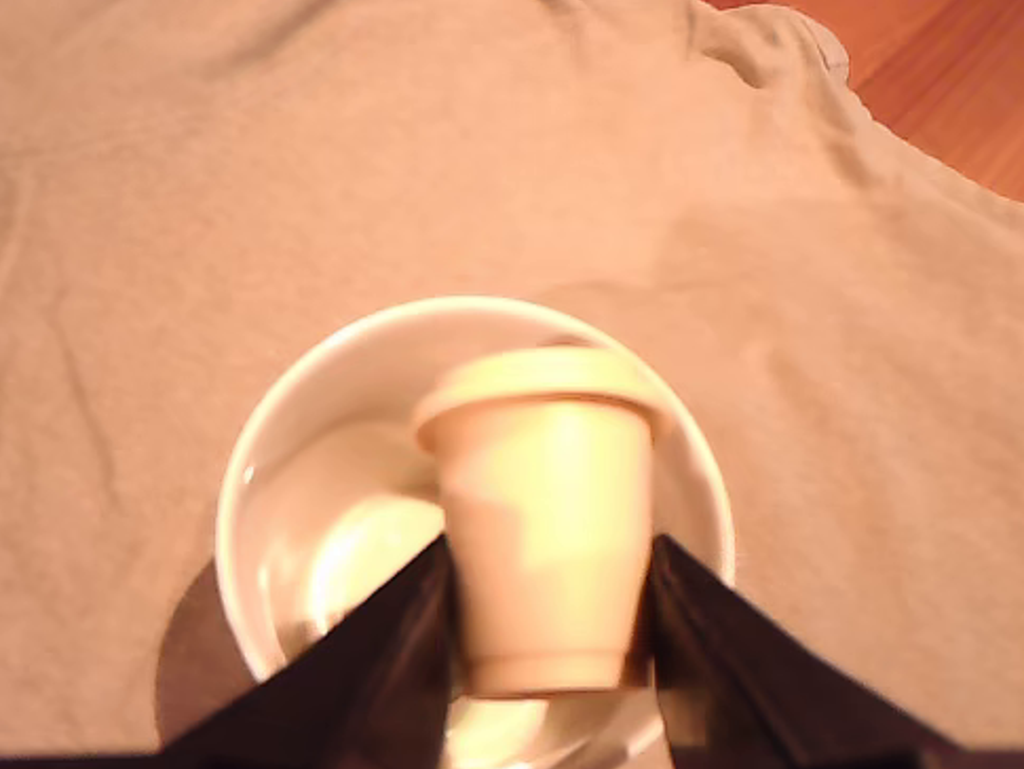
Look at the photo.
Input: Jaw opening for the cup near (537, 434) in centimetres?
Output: 2.6 cm
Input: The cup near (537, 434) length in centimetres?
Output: 4.1 cm
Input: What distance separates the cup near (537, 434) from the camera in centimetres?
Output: 11.6 cm
